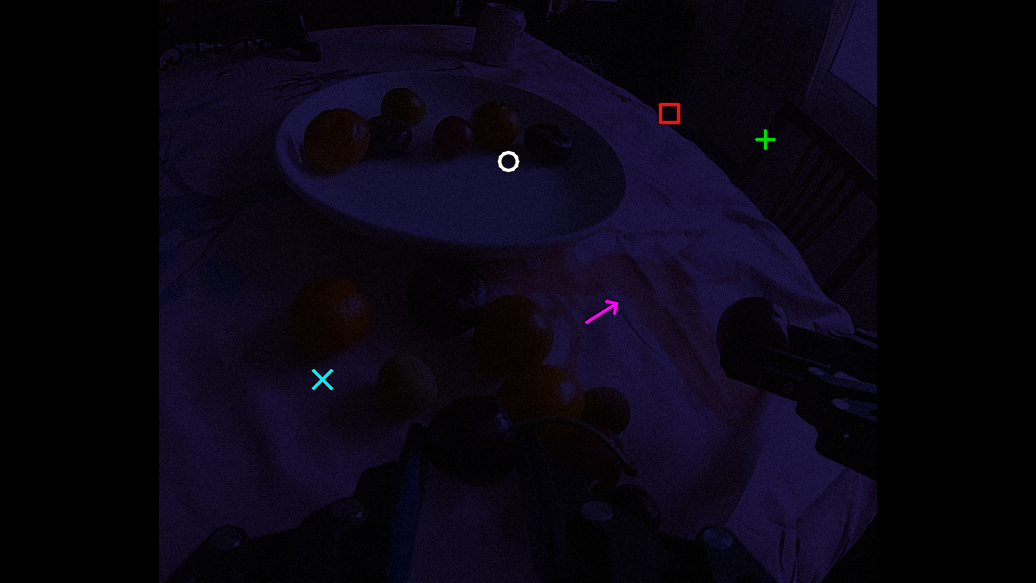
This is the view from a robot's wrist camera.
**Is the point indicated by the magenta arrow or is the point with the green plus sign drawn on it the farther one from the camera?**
point with the green plus sign drawn on it

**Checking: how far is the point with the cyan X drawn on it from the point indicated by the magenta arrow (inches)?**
6.7

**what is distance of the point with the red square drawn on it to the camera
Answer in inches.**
60.4

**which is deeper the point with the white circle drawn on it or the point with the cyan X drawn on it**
point with the white circle drawn on it

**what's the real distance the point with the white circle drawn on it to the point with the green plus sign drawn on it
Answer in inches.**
29.5

